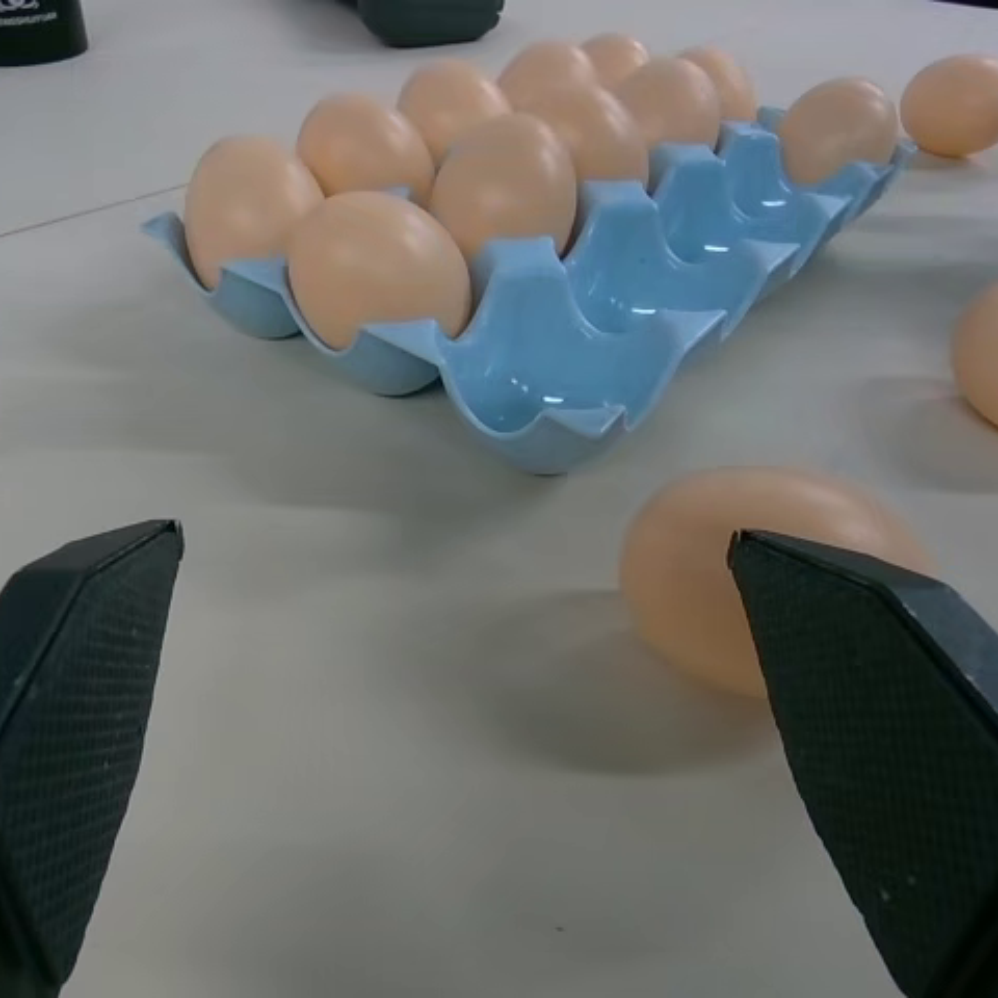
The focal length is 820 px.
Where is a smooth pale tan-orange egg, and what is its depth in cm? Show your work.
Pixel: (953, 102)
Opposite edges: (959, 55), (959, 156)
Span in pixels = 156 - 55 = 101 px
Physical span ≈ 3.9 cm
Depth = focal length × physical span / span in pixels = 820 × 3.9 / 101 = 31.7 cm
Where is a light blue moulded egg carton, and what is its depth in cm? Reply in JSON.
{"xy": [574, 344], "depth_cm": 19.2}
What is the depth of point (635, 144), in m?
0.233
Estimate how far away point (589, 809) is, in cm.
12.1
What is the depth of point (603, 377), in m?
0.187
